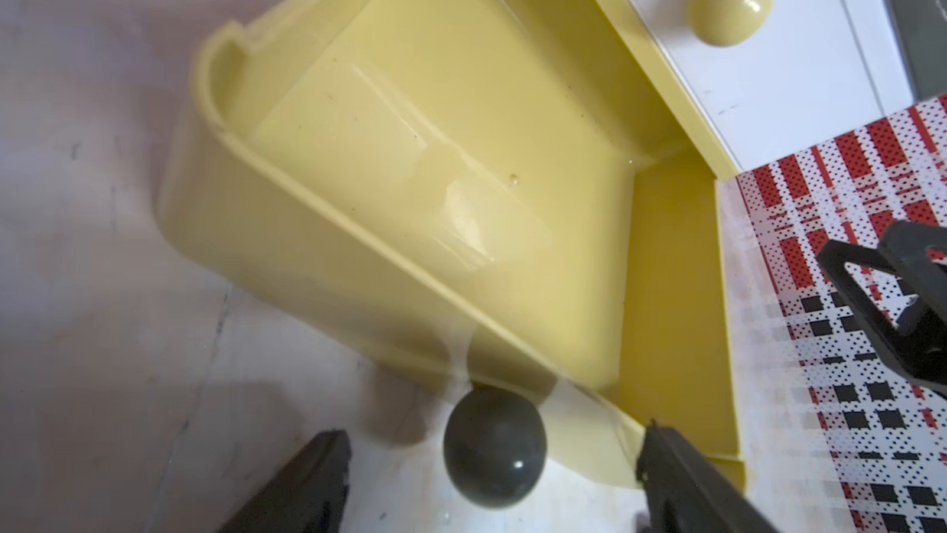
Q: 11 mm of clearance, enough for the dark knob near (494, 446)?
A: no
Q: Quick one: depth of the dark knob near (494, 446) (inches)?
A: Approximately 3.9 in.
